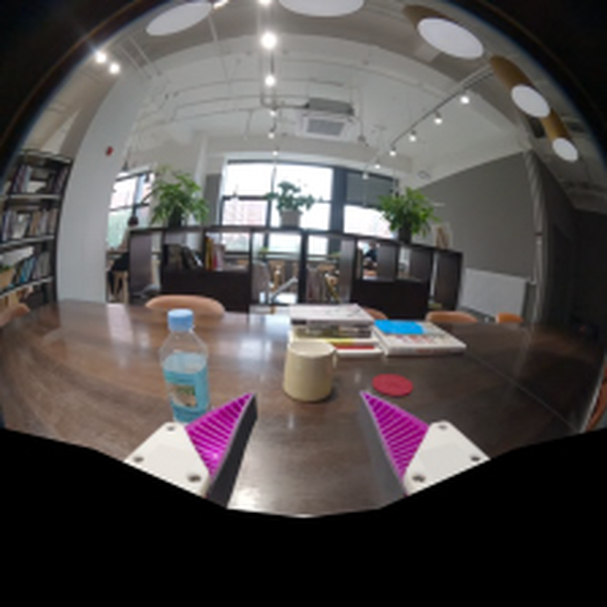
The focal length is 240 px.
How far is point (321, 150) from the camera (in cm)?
506.1
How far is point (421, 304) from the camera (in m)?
1.825
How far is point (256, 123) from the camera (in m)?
4.157
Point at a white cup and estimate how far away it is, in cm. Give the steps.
Location: (307, 364)
Opposite edges: (285, 367), (331, 372)
Size in pixels = √((331 - 285)² + (372 - 367)²) = 46 px
Physical size ≈ 7.8 cm
Depth = focal length × physical size / size in pixels = 240 × 7.8 / 46 = 40.7 cm
